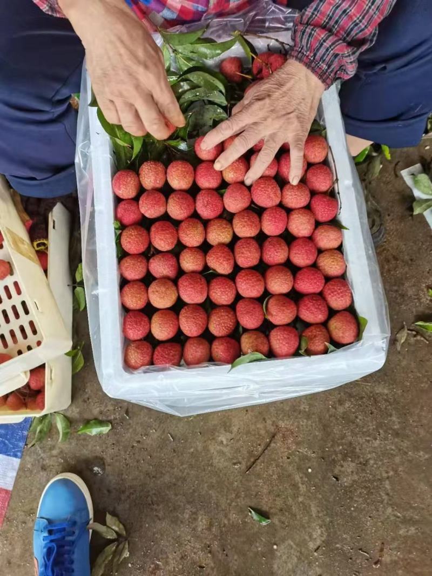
- For this photo, is the plastic-wrapped box at [214, 375] or the spot at pixel [2, 327] closer to the camera?
- The plastic-wrapped box at [214, 375].
- Depth estimate for the green leaf at [248, 359], please. Round it.
- 75 cm.
- Determine whether the box of lychee at [223, 248] is located at a distance greater than 200 cm from the camera.
- No.
